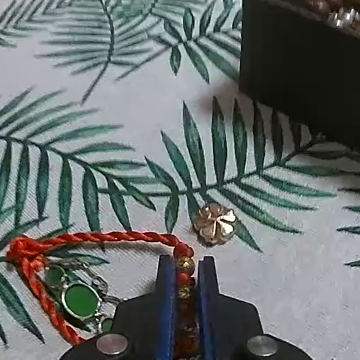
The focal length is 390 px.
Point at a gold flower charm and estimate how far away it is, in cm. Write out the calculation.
Position in the image: (215, 223)
Edges: (204, 245), (223, 206)
Apparent span = √((223 - 204)² + (245 - 206)²) = 43 px
True span ≈ 1.6 cm
Distance from the camera = focal length × true span / apparent span = 390 × 1.6 / 43 = 14.5 cm
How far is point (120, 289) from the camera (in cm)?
13.2
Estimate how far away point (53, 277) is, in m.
0.134
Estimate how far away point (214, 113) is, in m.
0.183
